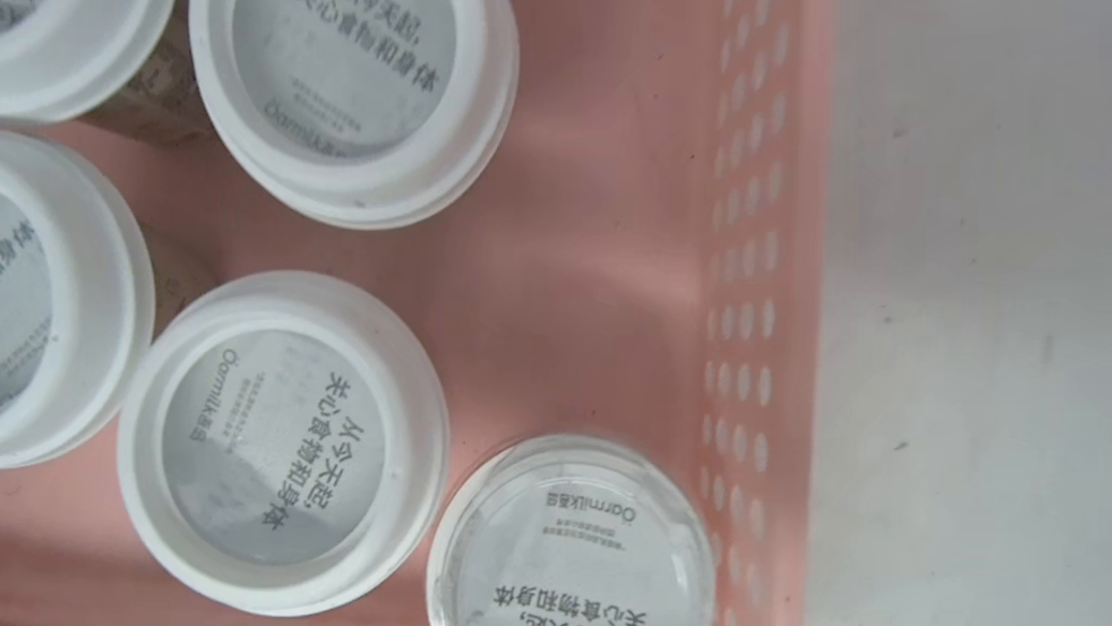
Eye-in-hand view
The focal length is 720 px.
Sliding the yogurt tub located at column 282, row 453 over to the lid located at column 569, row 552 would move it in the image in this vertical direction: down.
The yogurt tub located at column 282, row 453, as compared with the lid located at column 569, row 552, is found further to the left in the image.
